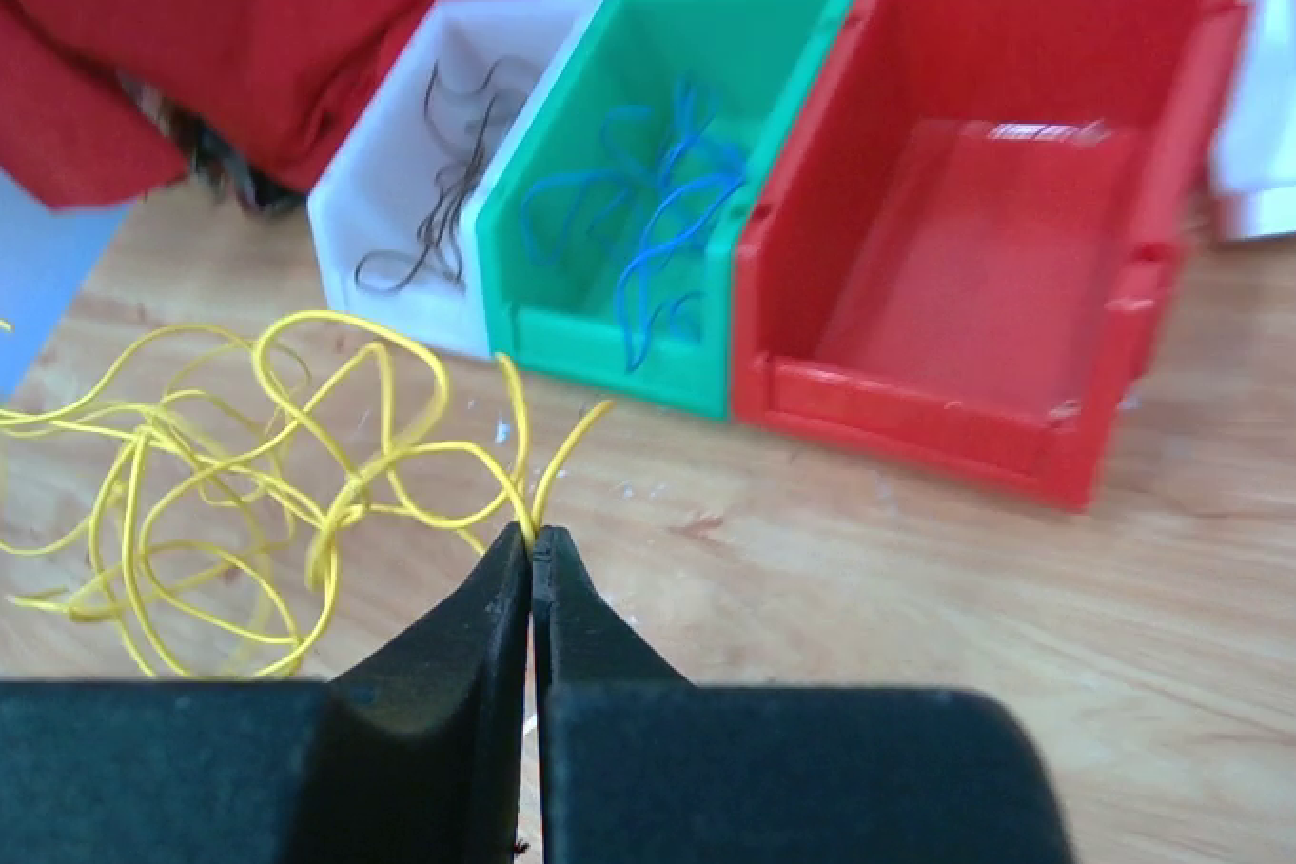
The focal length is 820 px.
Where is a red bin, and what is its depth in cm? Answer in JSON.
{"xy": [962, 248], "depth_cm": 32.5}
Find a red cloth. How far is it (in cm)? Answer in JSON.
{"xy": [267, 58], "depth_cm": 45.8}
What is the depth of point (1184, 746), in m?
0.229
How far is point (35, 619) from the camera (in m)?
0.500
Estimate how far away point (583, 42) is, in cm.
36.8
